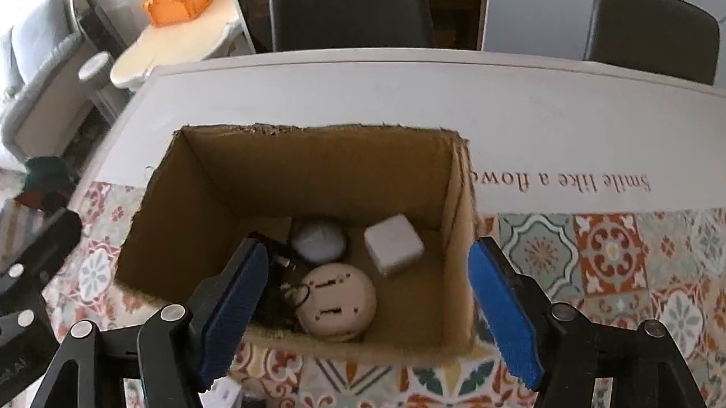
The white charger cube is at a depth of 30.3 cm.
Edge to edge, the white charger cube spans 4.7 cm.
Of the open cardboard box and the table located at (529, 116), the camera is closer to the open cardboard box.
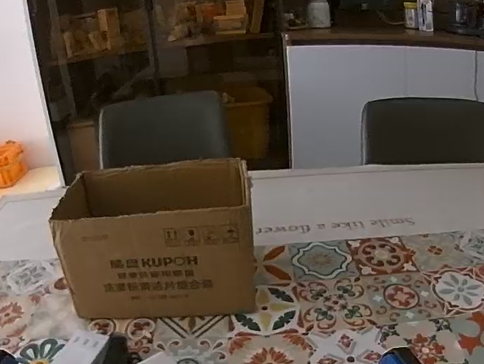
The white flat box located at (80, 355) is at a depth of 47.2 cm.
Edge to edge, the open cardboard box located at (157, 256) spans 23.1 cm.
